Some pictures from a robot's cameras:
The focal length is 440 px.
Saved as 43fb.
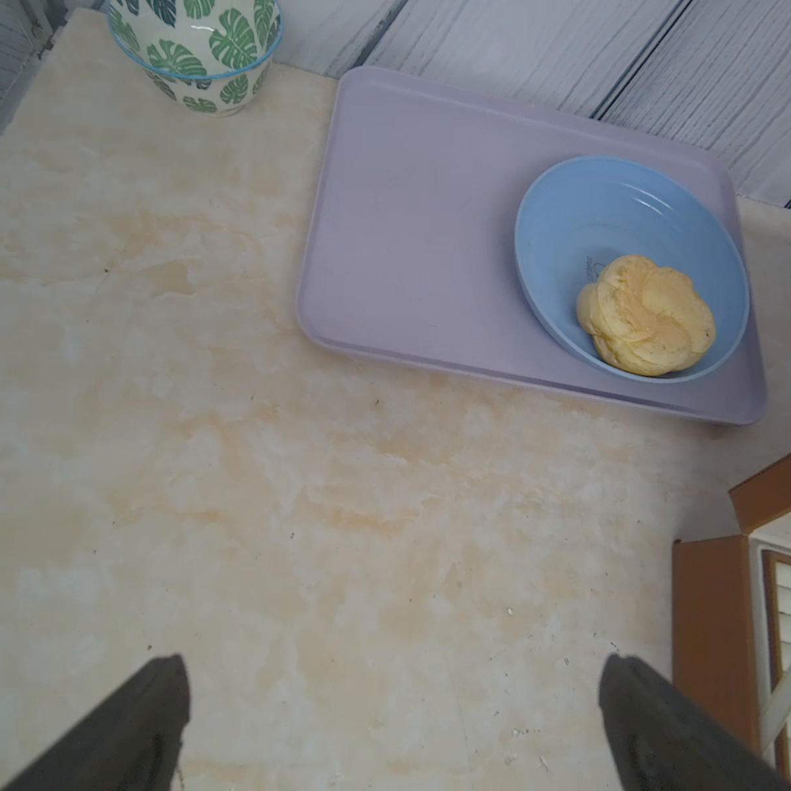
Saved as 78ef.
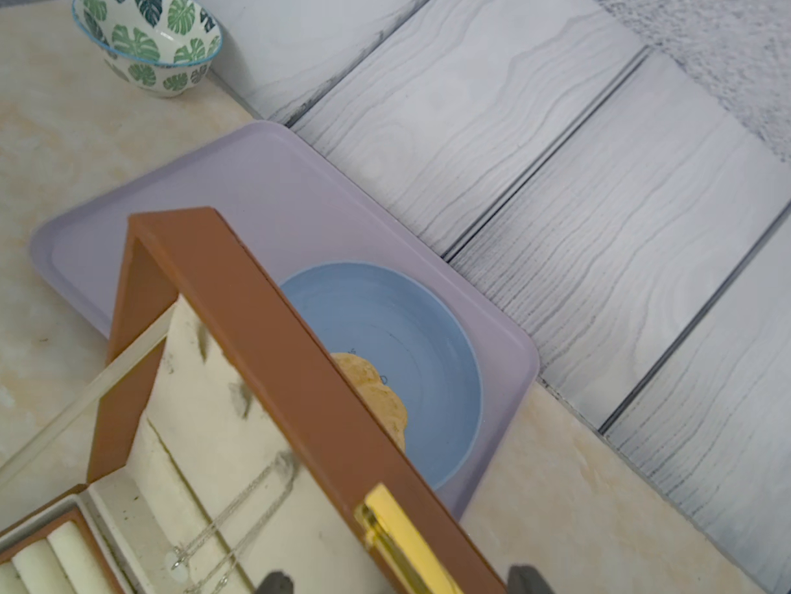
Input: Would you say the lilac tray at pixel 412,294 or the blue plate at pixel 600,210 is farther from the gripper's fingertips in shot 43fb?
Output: blue plate
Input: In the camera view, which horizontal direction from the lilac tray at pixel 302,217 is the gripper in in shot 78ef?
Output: right
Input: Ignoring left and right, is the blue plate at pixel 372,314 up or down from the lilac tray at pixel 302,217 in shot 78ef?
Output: down
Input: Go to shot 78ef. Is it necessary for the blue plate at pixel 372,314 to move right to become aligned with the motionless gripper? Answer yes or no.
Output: yes
